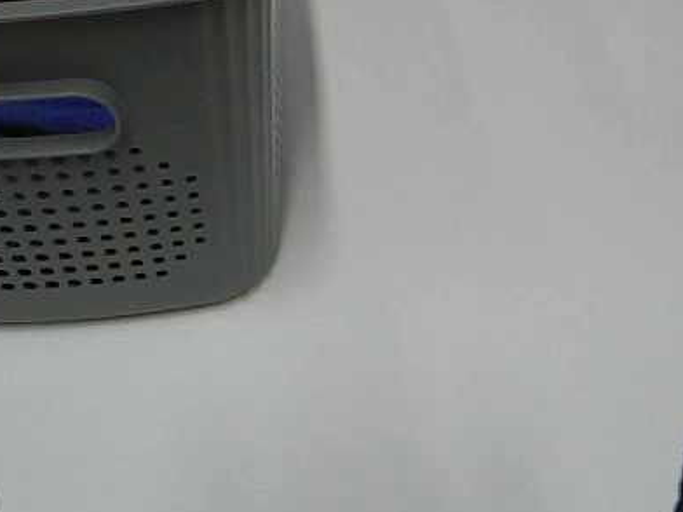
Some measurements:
**From where the camera stands, is pixel 513,389 or pixel 476,136 closer?**
Pixel 513,389.

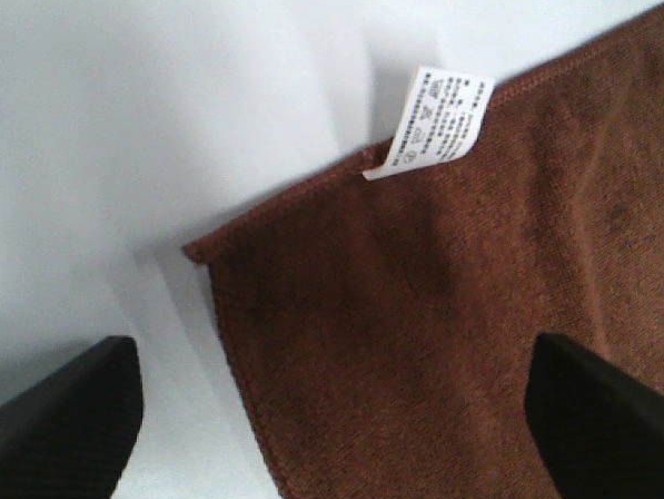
**From where the camera stands, is pixel 7,202 or pixel 390,180 closer?**
Pixel 7,202.

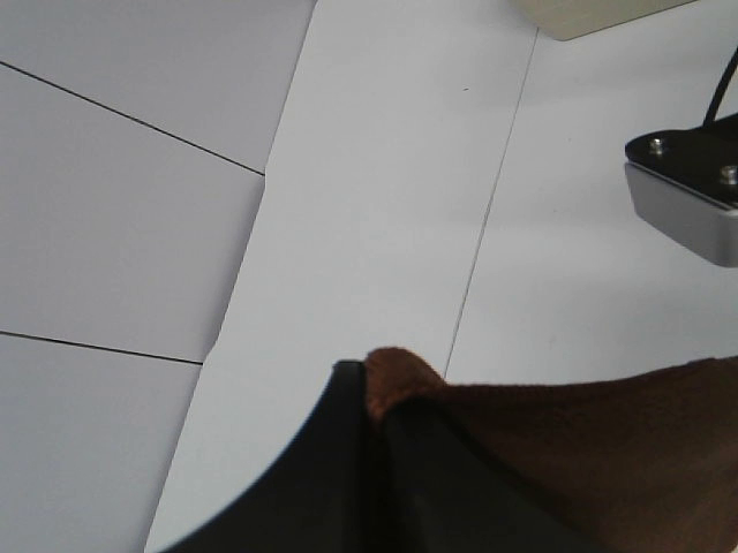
**From where the camera stands, is pixel 195,273 or pixel 398,69 closer?**
Pixel 398,69.

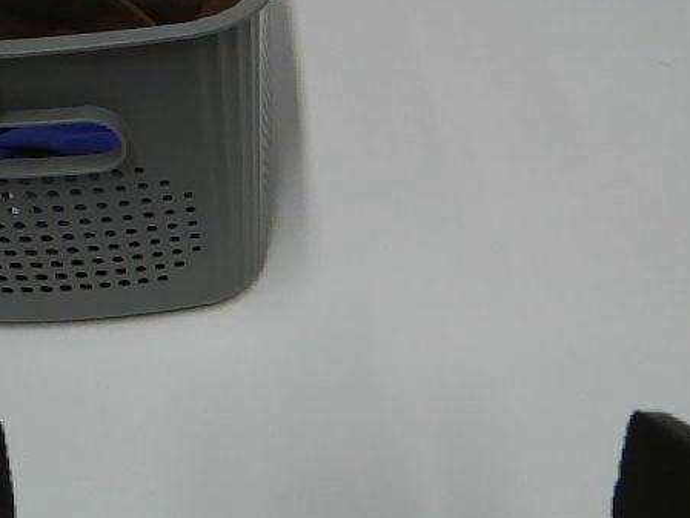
**From where the camera stands, is pixel 489,351 or the grey perforated basket seen at 59,242 closer?**
The grey perforated basket seen at 59,242.

